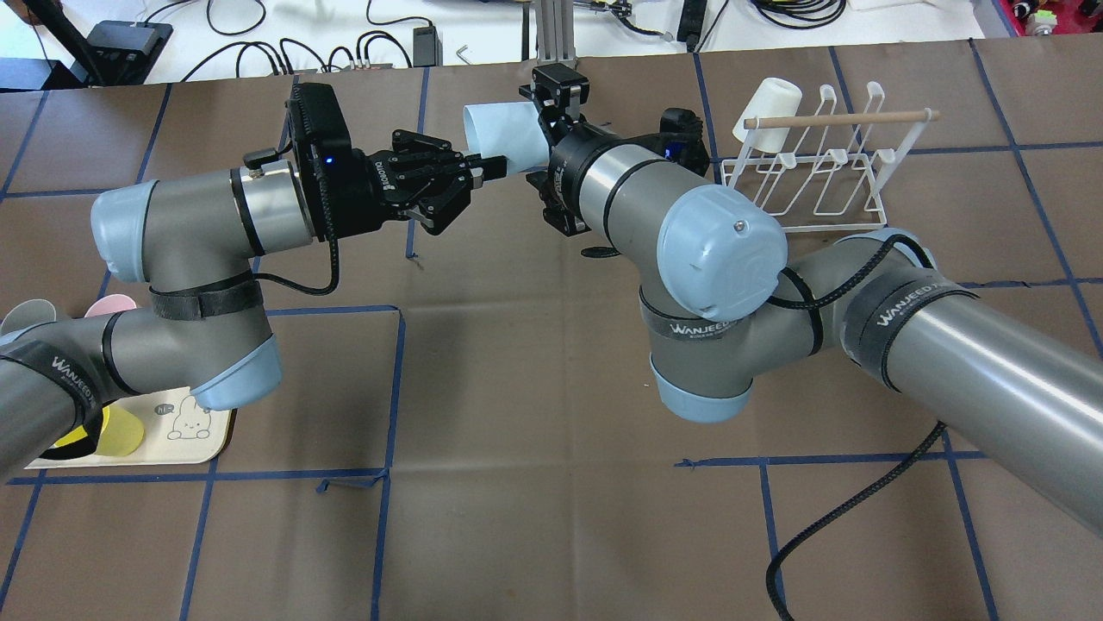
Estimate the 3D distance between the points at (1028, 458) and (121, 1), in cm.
175.3
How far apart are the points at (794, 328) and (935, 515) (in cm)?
48.5
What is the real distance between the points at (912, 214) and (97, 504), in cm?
122.3
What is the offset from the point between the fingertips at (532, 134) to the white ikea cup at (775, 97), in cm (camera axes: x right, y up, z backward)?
32.3, 11.0, -20.7
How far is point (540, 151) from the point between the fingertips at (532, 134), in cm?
2.8
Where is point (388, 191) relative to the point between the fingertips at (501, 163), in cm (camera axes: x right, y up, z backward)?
-9.5, -3.7, 5.4
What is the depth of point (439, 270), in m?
0.917
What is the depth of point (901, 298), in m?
0.394
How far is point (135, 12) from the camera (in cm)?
131.1
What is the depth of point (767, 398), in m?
0.807
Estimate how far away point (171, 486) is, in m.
0.801
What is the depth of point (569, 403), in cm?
82.4
